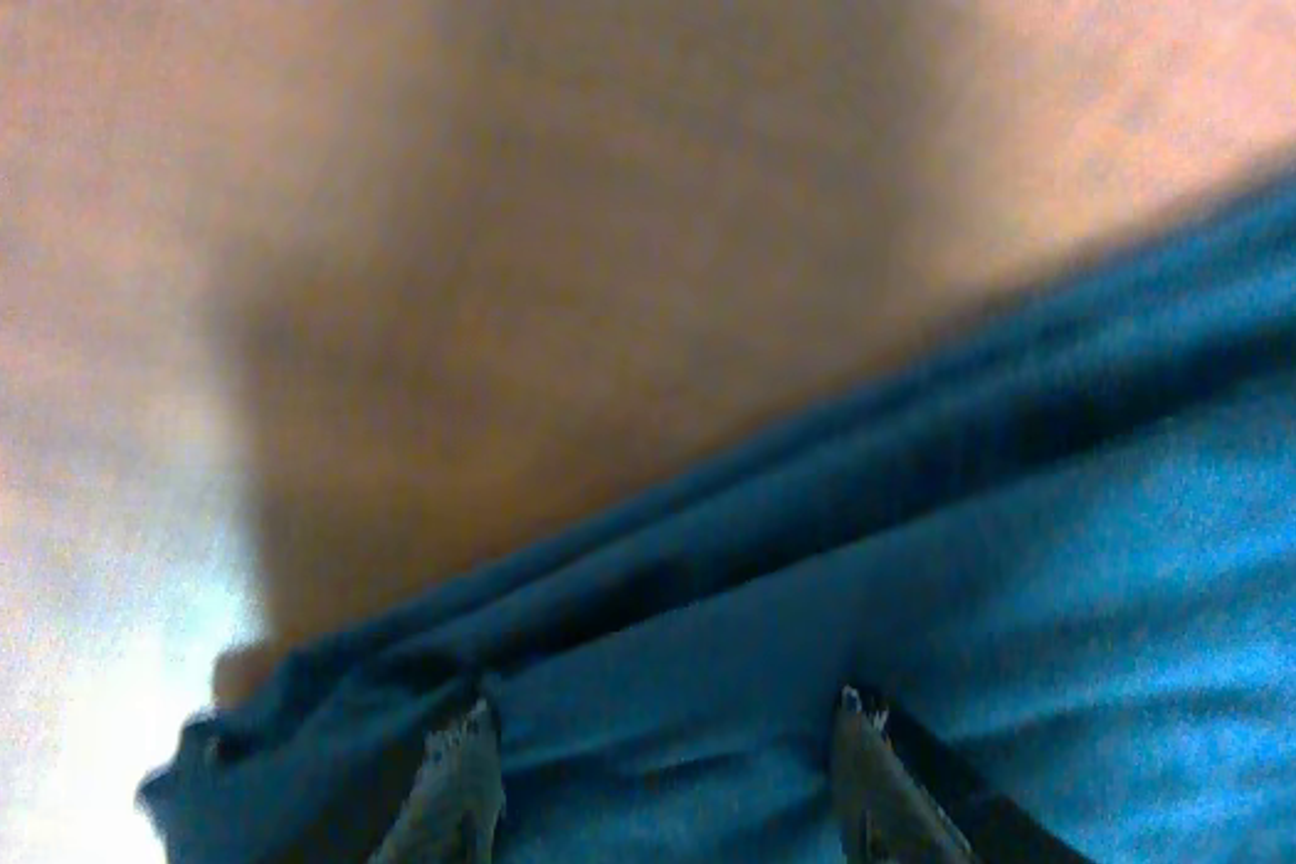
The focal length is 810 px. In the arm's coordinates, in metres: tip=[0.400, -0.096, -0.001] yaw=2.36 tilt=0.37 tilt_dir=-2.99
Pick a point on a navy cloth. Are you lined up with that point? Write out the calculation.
Navy cloth: pixel (1089, 539)
Going straight down, the gripper lands at: (644, 700)
Gap right in the image ≈ 0.061 m
Gap up in the image ≈ 0.018 m
Image right, in the arm's axes = (cos(yaw), sin(yaw)) = (cos(2.36), sin(2.36)) = (-0.710, 0.704)
Image up, in the arm's axes = (-sin(yaw), cos(yaw)) = (-0.704, -0.710)
Move = gap right × image right + gap up × image up = 0.061 × (-0.710, 0.704) + 0.018 × (-0.704, -0.710) = (-0.056, 0.030) m
Goal = tip + move = (0.400, -0.096) + (-0.056, 0.030) = (0.344, -0.066) m
Length of the move = √((-0.056)² + 0.030²) = 0.064 m
Lined up (within 0.02 m)? 0.064 ≥ 0.02, so no
